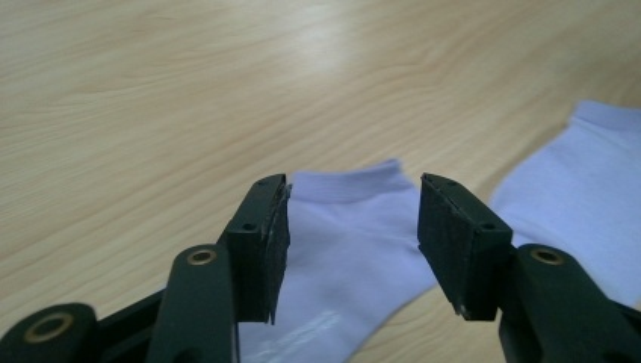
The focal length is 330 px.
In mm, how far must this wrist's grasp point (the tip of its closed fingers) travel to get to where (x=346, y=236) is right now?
59

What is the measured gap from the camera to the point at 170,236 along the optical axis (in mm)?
175

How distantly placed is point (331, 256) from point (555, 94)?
0.662ft

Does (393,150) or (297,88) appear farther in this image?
(297,88)

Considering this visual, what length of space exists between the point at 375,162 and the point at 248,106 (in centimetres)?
9.5

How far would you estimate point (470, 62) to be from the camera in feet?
0.820

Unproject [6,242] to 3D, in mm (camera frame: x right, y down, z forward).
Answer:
(-166, 32, 172)

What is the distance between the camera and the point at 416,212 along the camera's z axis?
0.594 feet

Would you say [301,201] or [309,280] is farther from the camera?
[301,201]

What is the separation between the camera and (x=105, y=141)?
208mm

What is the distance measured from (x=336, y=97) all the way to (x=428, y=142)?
70mm

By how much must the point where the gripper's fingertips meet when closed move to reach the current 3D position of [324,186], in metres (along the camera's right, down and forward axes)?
(-0.008, -0.005, 0.067)

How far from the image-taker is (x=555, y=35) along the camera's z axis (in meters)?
0.268

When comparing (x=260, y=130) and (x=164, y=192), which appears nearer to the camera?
(x=164, y=192)

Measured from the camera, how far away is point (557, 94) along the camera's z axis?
23.2cm

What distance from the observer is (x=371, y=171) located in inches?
7.26

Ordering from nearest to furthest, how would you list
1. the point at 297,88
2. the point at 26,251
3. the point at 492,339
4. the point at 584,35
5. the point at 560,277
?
the point at 560,277 < the point at 492,339 < the point at 26,251 < the point at 297,88 < the point at 584,35

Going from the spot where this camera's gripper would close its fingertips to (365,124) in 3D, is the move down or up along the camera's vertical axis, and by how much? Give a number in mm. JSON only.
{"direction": "up", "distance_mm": 45}

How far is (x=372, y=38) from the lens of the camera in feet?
0.866

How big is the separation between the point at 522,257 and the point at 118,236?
185mm

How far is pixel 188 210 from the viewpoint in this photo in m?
0.183

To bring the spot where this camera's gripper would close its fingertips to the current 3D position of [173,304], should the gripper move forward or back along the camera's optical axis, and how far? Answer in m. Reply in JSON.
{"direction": "back", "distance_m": 0.058}

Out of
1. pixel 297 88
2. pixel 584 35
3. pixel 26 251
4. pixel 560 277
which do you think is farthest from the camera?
pixel 584 35

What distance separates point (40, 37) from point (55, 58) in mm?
34

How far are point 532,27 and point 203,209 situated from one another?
297 mm

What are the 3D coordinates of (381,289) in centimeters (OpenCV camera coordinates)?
(2.9, 5.2, 15.8)

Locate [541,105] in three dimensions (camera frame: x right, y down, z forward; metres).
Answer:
(0.154, -0.053, 0.227)
